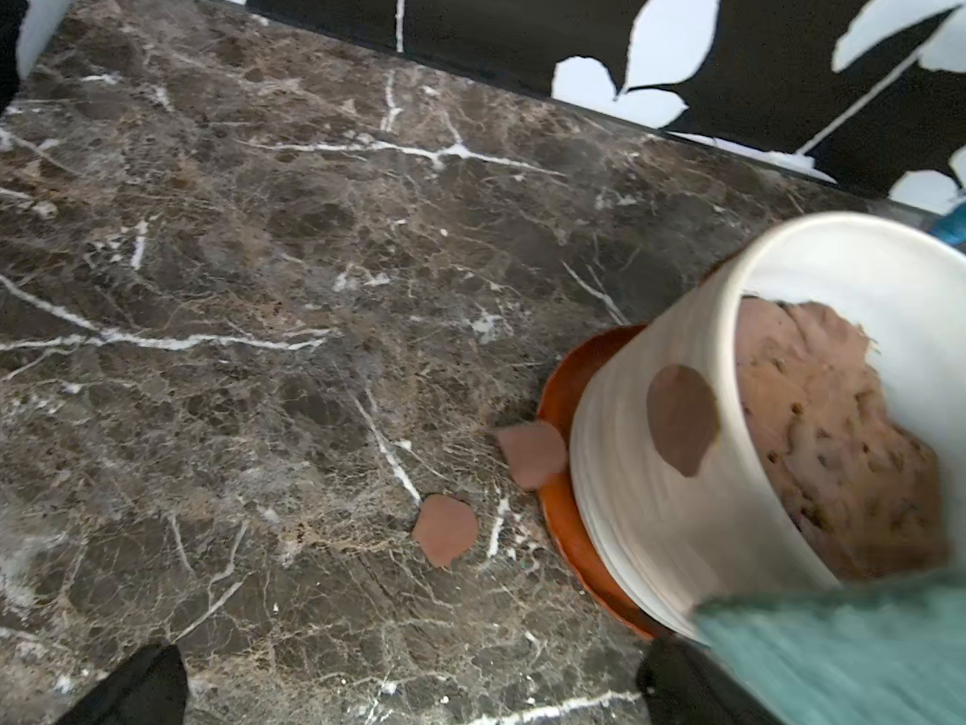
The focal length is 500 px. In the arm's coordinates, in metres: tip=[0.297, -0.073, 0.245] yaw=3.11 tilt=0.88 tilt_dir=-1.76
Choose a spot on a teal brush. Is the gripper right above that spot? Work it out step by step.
Teal brush: at (936, 678)
Where the gripper would land: (346, 622)
Offset right in the image ≈ 0.134 m
Offset up in the image ≈ -0.007 m
Image right, in the arm's axes = (cos(yaw), sin(yaw)) = (cos(3.11), sin(3.11)) = (-1.000, 0.032)
Image up, in the arm's axes = (-sin(yaw), cos(yaw)) = (-0.032, -1.000)
Move = offset right × image right + offset up × image up = 0.134 × (-1.000, 0.032) + (-0.007) × (-0.032, -1.000) = (-0.134, 0.011) m
Goal = tip + move = (0.297, -0.073) + (-0.134, 0.011) = (0.163, -0.062) m
Length of the move = √((-0.134)² + 0.011²) = 0.134 m
Lined up (within 0.02 m)? 0.134 ≥ 0.02, so no
